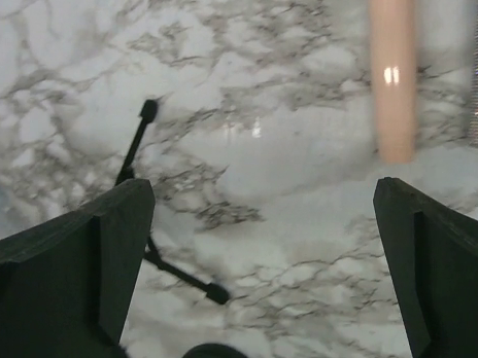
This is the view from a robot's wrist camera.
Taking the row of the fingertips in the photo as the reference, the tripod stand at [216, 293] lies below it.
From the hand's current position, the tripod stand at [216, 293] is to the left.
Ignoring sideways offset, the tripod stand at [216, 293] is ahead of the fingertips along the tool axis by 5 centimeters.
